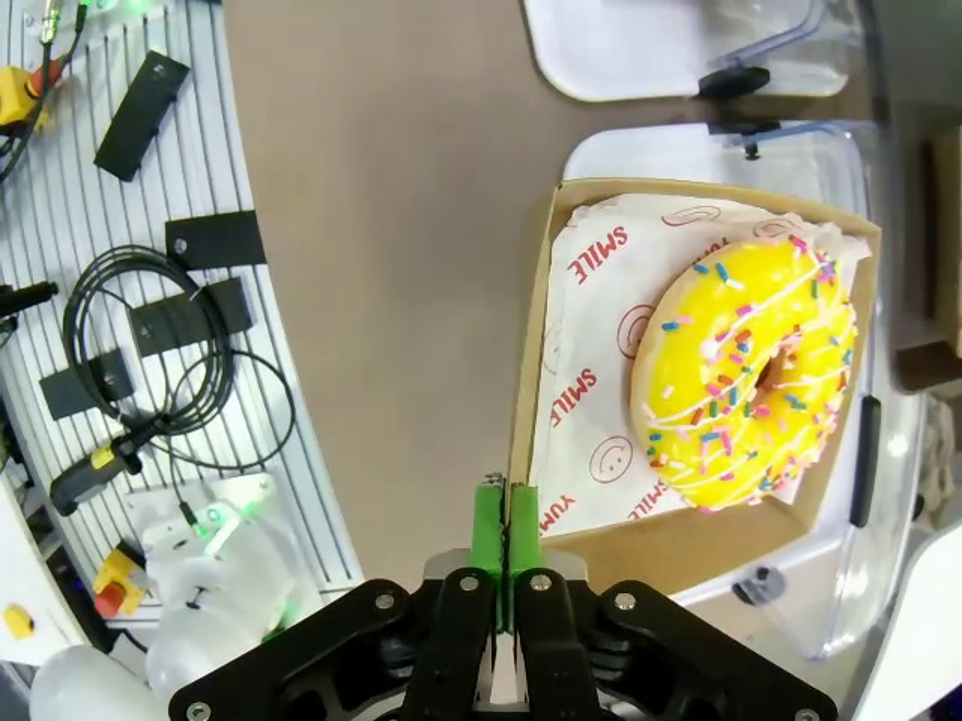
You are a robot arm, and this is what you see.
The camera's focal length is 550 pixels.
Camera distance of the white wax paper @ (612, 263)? 147 mm
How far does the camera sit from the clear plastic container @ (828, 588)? 562 mm
